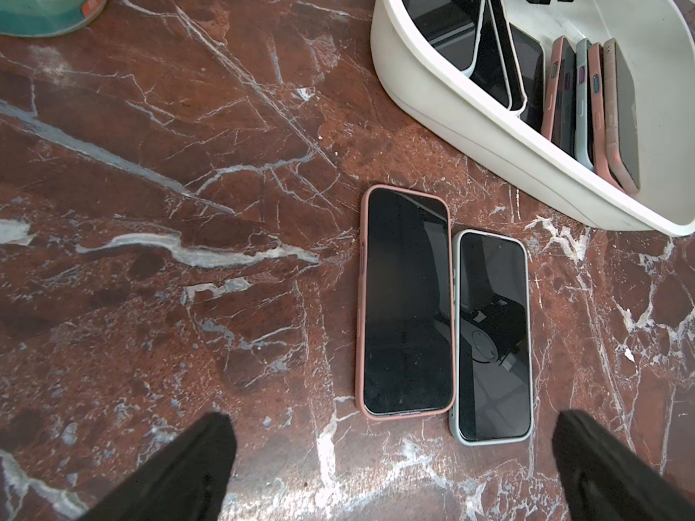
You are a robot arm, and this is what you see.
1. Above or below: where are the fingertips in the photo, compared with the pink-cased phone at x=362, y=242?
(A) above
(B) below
(B) below
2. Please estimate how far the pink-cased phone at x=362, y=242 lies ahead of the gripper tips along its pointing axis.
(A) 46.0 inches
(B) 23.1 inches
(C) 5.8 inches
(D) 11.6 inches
(C) 5.8 inches
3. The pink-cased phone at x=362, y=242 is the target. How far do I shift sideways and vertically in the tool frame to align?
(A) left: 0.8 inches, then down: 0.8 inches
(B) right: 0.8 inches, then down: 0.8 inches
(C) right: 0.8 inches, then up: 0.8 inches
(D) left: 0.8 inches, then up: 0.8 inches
(A) left: 0.8 inches, then down: 0.8 inches
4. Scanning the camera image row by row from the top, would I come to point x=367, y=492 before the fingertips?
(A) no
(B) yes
(A) no
